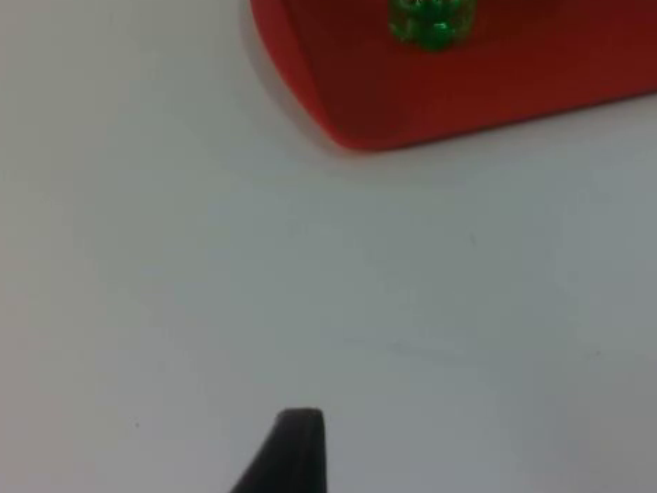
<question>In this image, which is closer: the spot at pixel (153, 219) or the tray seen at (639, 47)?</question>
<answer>The spot at pixel (153, 219).</answer>
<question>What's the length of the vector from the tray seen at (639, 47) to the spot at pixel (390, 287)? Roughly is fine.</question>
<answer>28 centimetres.</answer>
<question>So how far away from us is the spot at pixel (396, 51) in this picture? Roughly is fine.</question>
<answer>61 centimetres.</answer>
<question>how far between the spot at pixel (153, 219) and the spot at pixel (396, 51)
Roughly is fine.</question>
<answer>22 centimetres.</answer>
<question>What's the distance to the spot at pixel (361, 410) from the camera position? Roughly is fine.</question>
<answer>44 centimetres.</answer>
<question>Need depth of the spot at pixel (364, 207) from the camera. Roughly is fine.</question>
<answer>53 centimetres.</answer>
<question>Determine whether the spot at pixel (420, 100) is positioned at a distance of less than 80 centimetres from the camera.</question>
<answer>Yes.</answer>
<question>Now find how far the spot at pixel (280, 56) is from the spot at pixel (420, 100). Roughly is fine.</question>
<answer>10 centimetres.</answer>
